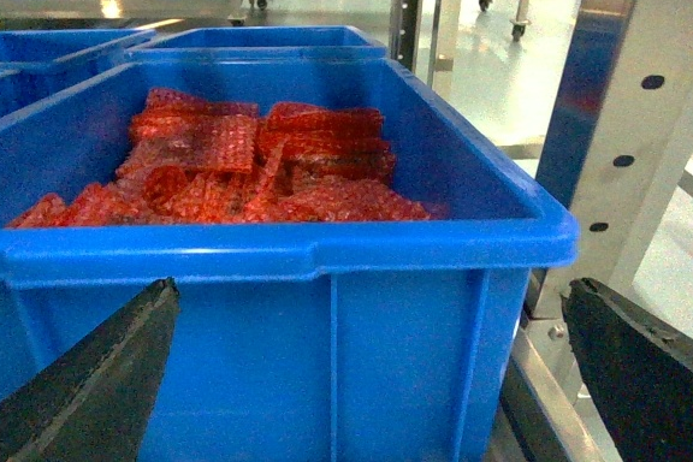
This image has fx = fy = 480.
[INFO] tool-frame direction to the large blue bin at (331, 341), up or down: down
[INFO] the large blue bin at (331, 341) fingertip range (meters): 0.13
